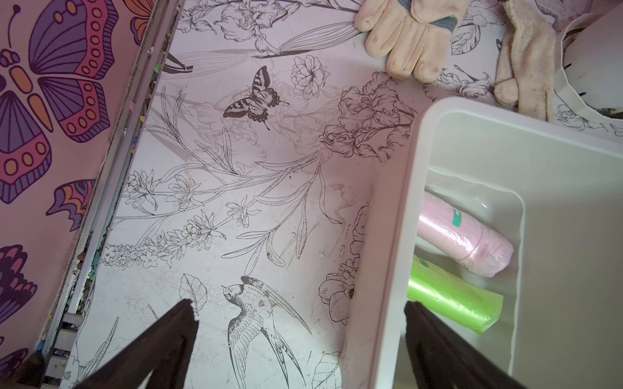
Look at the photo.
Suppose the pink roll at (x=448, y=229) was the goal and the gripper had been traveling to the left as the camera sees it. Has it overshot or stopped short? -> overshot
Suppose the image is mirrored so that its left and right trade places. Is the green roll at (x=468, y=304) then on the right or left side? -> left
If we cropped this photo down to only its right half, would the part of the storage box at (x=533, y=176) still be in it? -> yes
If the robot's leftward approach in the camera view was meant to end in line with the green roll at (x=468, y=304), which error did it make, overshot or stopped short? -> overshot
